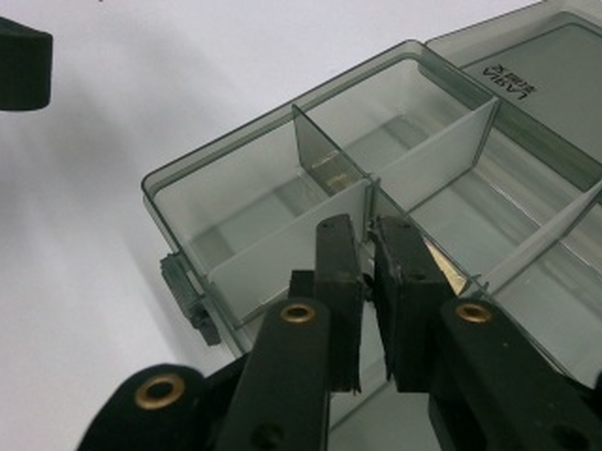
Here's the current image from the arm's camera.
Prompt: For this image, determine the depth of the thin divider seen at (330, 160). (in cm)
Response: I'd estimate 15.7 cm.

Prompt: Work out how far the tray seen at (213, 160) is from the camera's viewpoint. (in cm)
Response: Looks like 15.5 cm.

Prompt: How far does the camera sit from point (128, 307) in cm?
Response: Roughly 16.8 cm from the viewpoint.

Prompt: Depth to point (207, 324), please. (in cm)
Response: 13.7 cm or so.

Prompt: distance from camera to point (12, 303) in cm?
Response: 17.5 cm, roughly.

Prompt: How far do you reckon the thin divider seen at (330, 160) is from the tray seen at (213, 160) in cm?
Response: Around 4.4 cm.

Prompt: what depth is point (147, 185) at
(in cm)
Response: Point (147, 185) sits about 14.5 cm away.

